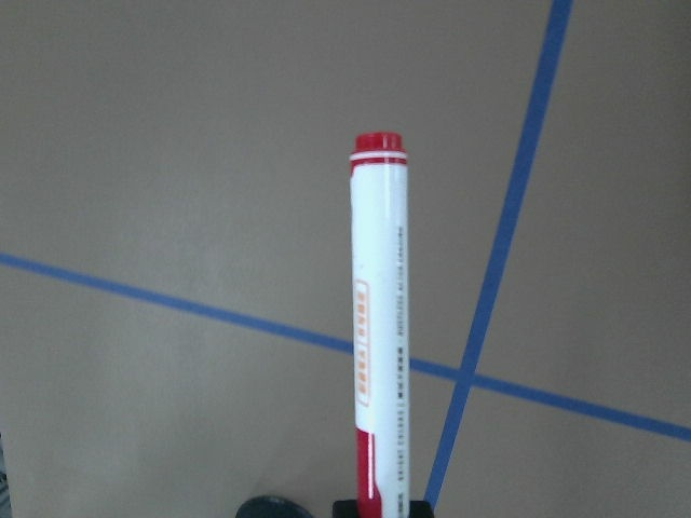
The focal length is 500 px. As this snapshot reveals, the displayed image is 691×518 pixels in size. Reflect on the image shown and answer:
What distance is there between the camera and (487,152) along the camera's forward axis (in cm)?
29.3

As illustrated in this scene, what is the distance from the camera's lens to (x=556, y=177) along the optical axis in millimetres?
288

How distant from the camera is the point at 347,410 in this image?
15.13 inches

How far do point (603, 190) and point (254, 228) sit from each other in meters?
0.22

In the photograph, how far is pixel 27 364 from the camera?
1.477 feet

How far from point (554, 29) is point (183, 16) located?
218 millimetres

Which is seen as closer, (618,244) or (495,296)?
(618,244)

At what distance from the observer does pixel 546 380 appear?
334 millimetres

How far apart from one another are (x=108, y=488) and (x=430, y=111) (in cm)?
46.3

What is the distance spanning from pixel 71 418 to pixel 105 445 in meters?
0.04

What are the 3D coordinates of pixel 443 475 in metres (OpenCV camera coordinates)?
(0.075, 0.164, 0.384)

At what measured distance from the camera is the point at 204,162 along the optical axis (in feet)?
1.12

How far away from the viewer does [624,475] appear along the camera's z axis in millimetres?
345

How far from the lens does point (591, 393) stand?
0.33m

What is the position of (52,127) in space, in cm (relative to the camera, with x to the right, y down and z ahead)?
(-21.1, -9.6, 36.0)

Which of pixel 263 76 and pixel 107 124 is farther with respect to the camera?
pixel 107 124

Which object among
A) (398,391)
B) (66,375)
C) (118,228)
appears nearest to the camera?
(398,391)

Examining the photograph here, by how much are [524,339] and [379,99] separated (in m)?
0.18

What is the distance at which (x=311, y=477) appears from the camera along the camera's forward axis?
418mm

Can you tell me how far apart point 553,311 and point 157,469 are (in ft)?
1.23

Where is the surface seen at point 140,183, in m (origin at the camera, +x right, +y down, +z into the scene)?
(-0.146, -0.055, 0.358)

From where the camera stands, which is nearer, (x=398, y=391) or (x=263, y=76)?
(x=398, y=391)

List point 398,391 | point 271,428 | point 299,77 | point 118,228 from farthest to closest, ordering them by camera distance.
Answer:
point 271,428
point 118,228
point 299,77
point 398,391
